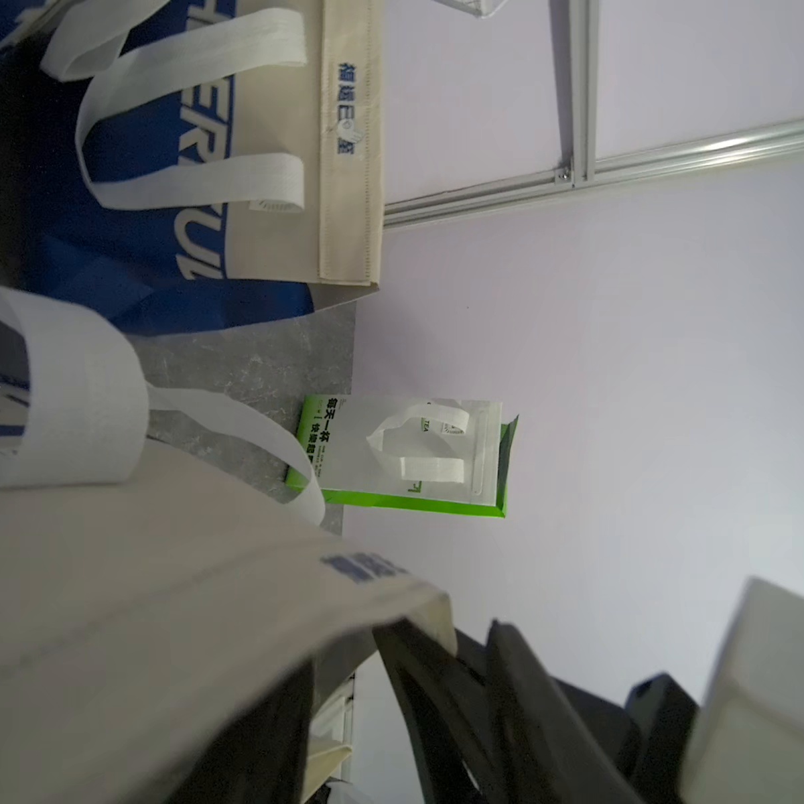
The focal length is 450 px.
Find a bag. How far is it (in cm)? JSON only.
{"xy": [208, 199], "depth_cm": 24.4}
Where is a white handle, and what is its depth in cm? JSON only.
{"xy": [413, 467], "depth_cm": 50.2}
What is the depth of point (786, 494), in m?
0.60
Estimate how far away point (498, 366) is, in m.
0.76
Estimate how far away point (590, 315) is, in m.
0.72
